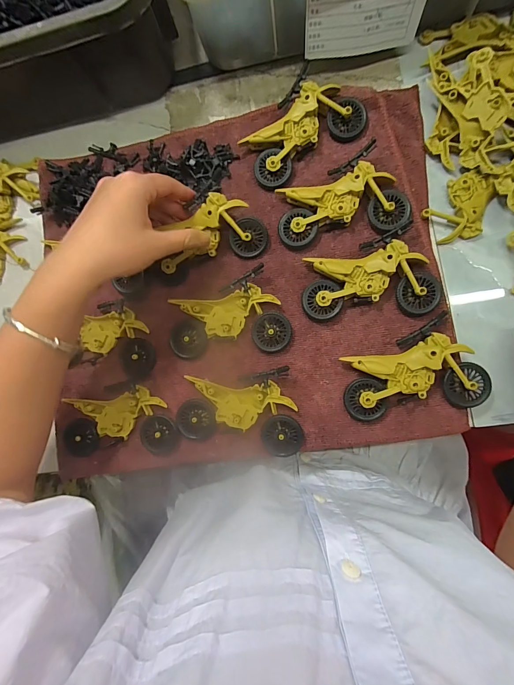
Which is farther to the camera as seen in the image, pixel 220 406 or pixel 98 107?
pixel 98 107

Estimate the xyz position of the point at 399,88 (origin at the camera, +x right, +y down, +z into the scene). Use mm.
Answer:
(141, -251, 320)

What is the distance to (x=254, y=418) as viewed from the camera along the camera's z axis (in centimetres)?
30.2

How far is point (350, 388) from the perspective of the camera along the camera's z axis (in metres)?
0.30

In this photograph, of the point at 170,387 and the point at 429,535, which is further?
the point at 170,387

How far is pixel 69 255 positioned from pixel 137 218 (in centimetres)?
5.5

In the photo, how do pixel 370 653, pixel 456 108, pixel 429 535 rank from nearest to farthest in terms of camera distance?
pixel 370 653
pixel 429 535
pixel 456 108

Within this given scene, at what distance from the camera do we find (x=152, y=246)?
255 mm

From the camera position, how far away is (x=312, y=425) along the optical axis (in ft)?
0.98

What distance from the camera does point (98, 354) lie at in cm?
33.2

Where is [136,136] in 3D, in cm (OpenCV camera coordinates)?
(-13.1, -22.4, 35.1)

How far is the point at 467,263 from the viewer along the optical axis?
30.1cm

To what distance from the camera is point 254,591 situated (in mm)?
181

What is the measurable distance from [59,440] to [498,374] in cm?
42.6

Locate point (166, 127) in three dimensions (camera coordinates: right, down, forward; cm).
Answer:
(-9.8, -23.3, 35.1)

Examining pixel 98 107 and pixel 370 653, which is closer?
pixel 370 653

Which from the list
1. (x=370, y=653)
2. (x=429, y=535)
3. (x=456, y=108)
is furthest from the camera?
(x=456, y=108)

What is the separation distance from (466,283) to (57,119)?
1.503 ft

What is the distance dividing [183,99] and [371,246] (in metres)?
0.26

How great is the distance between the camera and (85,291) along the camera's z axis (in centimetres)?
23.1

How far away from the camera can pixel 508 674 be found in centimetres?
14.8

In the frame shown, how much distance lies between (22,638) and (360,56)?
49.7 centimetres

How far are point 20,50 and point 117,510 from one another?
0.50 metres
